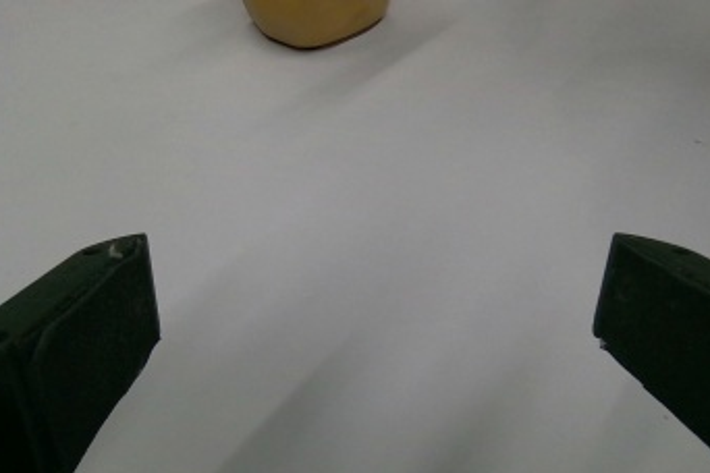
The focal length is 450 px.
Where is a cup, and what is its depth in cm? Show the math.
Pixel: (316, 21)
Opposite edges: (256, 24), (372, 24)
Apparent span = 372 − 256 = 116 px
True span ≈ 6.3 cm
Depth = focal length × true span / apparent span = 450 × 6.3 / 116 = 24.4 cm
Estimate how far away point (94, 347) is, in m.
0.07
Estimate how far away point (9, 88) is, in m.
0.22
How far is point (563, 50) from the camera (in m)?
0.25
